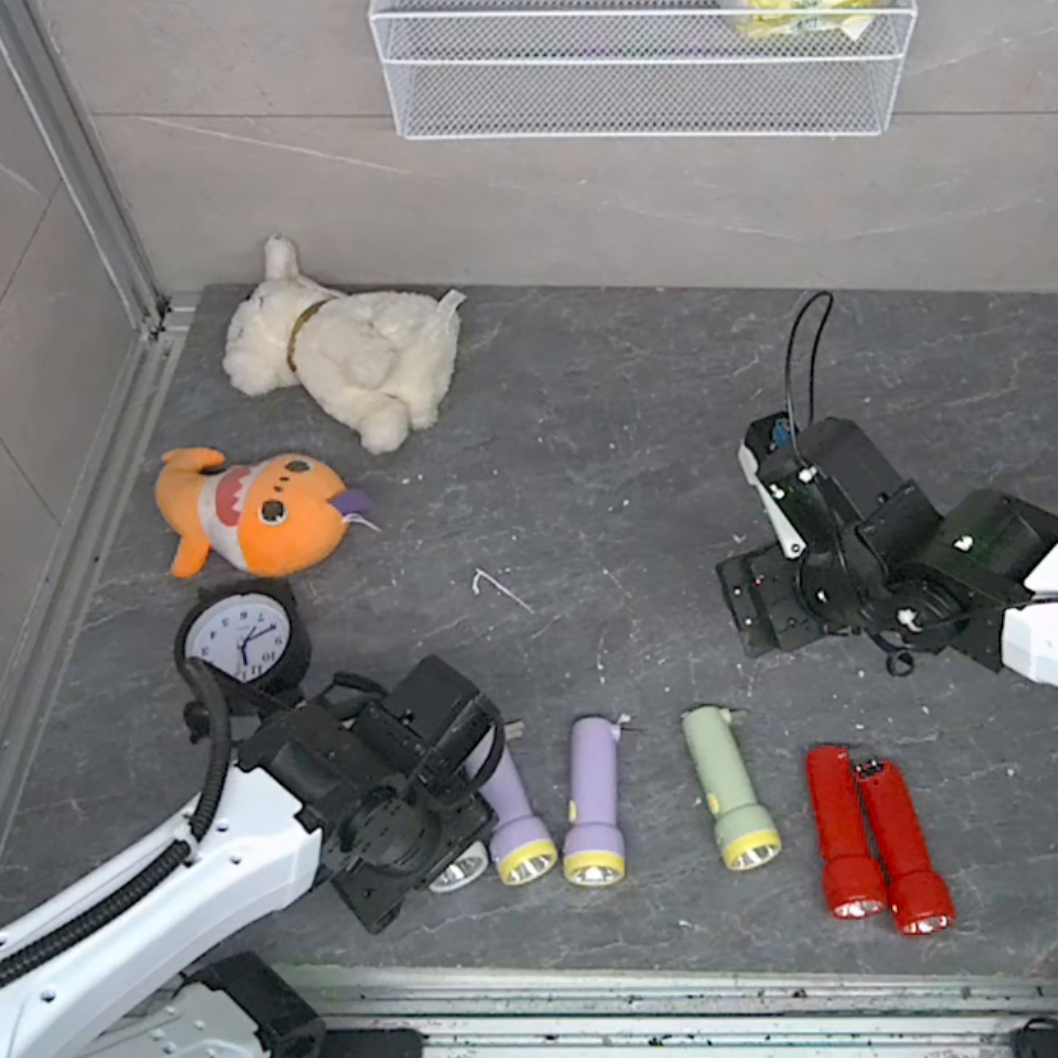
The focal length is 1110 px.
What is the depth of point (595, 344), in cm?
119.7
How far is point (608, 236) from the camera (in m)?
1.193
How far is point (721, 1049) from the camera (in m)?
0.784
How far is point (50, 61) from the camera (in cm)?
102.3
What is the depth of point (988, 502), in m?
0.588
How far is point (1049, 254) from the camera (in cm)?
121.8
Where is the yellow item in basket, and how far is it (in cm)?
(842, 0), 86.4 cm
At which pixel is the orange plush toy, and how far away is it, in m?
(281, 514), 0.952 m
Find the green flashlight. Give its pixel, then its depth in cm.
(750, 841), 82.8 cm
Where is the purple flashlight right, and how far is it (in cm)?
(596, 848), 82.1 cm
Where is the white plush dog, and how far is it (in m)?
(377, 365), 1.035 m
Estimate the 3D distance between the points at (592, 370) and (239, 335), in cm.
36.1
